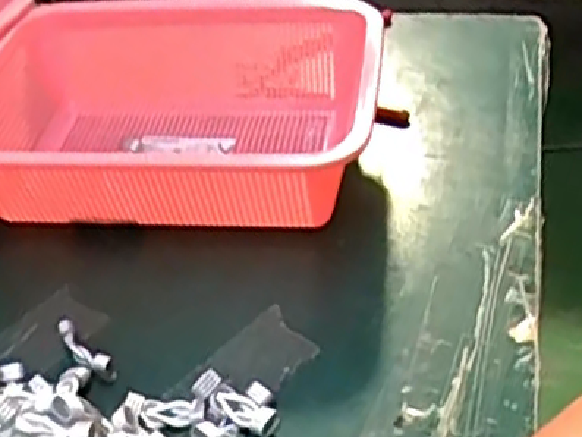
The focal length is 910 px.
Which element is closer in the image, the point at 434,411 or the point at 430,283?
the point at 434,411

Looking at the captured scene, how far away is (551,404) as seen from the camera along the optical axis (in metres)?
1.298

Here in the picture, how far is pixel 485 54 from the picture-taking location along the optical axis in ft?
2.236

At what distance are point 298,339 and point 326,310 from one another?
2.7 cm

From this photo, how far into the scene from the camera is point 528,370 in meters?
0.459

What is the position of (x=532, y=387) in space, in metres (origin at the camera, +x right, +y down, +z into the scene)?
(0.121, 0.084, 0.449)

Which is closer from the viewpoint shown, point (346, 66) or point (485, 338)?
point (485, 338)

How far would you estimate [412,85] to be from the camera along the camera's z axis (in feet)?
2.135

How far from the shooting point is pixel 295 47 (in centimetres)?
63.9

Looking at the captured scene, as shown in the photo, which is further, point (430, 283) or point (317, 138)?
point (317, 138)

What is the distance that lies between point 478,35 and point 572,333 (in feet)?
2.592

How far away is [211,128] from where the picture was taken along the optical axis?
0.652 meters

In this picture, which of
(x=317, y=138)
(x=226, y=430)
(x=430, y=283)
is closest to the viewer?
(x=226, y=430)

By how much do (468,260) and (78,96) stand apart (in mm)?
317

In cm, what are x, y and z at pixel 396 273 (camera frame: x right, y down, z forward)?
(6.1, 3.2, 52.0)

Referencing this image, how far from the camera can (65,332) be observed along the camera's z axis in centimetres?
48.8

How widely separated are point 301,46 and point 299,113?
0.154 ft

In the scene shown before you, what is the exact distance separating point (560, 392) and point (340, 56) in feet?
2.813

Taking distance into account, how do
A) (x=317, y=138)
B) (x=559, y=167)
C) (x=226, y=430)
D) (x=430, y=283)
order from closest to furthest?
(x=226, y=430) < (x=430, y=283) < (x=317, y=138) < (x=559, y=167)

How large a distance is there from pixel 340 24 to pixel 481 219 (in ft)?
0.551

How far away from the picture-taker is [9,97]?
0.633m

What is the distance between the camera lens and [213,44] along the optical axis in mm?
653

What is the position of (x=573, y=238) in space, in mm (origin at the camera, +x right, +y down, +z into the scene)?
(472, 33, 1505)
